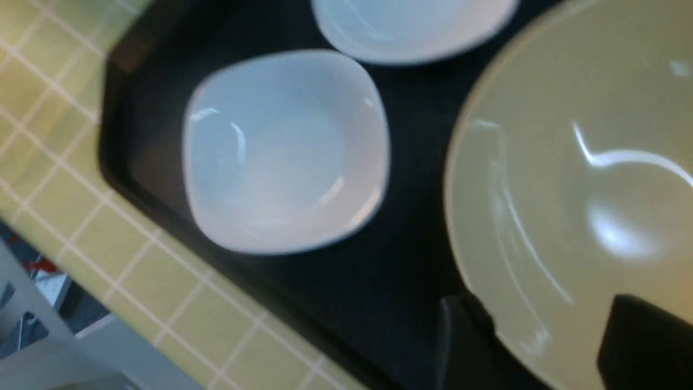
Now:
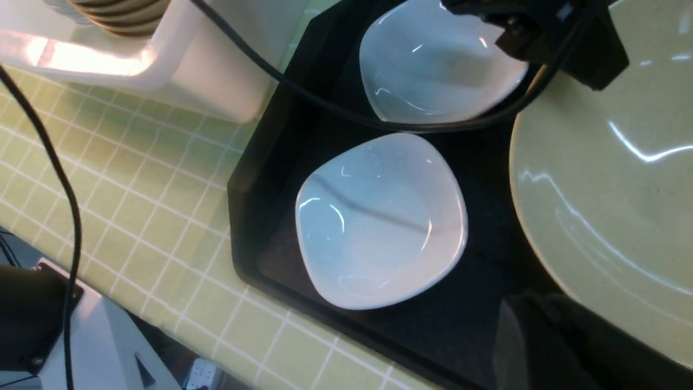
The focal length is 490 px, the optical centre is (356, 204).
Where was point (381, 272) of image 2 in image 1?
[277, 211]
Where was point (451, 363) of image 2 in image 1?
[330, 327]
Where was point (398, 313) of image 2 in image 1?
[286, 261]
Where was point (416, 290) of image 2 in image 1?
[311, 247]
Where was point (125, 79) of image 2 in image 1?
out of view
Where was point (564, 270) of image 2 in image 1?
[477, 272]
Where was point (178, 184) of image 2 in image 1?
[44, 33]
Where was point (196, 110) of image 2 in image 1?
out of view
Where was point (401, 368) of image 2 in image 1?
[277, 318]
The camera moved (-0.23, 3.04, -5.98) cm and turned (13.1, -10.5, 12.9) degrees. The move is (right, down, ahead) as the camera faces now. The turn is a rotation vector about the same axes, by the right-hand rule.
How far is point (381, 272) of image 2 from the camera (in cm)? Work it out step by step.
Same point in image 1: (277, 211)
Lens distortion: small
With the camera's turn undone = (277, 211) rotated by (-13.1, 10.5, -12.9) degrees = (382, 332)
Shift in y = 332 − 272 = 60 px
Pixels from centre = 332 − 204 = 128 px
Depth = (focal length × move down − pixels from centre × move ahead) ÷ shift = (490 × 3.04 − 128 × (-5.98)) ÷ 60 = (1489.6 − (-765.44)) ÷ 60 = 2255.04 ÷ 60 = 37.6 cm
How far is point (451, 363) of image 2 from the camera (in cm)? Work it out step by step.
Same point in image 1: (330, 327)
Lens distortion: small
With the camera's turn undone = (330, 327) rotated by (-13.1, 10.5, -12.9) degrees = (466, 450)
Shift in y = 450 − 363 = 87 px
Pixels from centre = 450 − 204 = 246 px
Depth = (focal length × move down − pixels from centre × move ahead) ÷ shift = (490 × 3.04 − 246 × (-5.98)) ÷ 87 = (1489.6 − (-1471.08)) ÷ 87 = 2960.68 ÷ 87 = 34.0 cm
